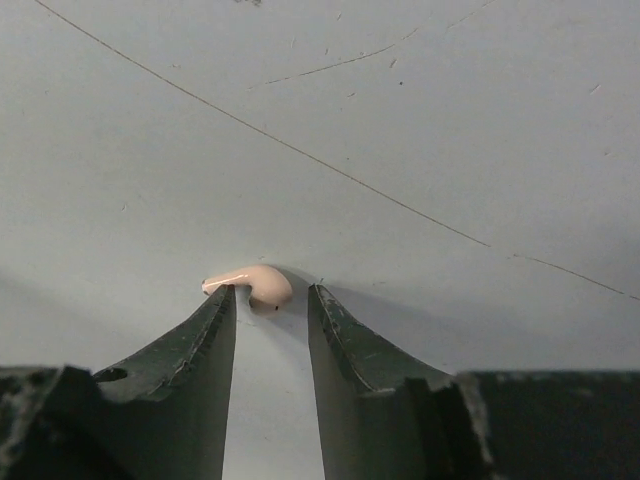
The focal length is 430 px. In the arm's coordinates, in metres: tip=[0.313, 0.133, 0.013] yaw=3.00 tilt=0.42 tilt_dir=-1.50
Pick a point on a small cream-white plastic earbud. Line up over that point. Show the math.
Small cream-white plastic earbud: pixel (261, 277)
Where the gripper would land: (271, 291)
Gap right in the image: about -0.004 m
Gap up in the image: about 0.005 m
Image right, in the arm's axes = (cos(yaw), sin(yaw)) = (cos(3.00), sin(3.00)) = (-0.990, 0.141)
Image up, in the arm's axes = (-sin(yaw), cos(yaw)) = (-0.141, -0.990)
Move = gap right * image right + gap up * image up = -0.004 * (-0.990, 0.141) + 0.005 * (-0.141, -0.990) = (0.003, -0.006) m
New position = tip + move = (0.313, 0.133) + (0.003, -0.006) = (0.316, 0.127) m
Length of the move = sqrt(0.003^2 + (-0.006)^2) = 0.007 m
Lined up already (within 0.02 m)? 0.007 < 0.02, so yes
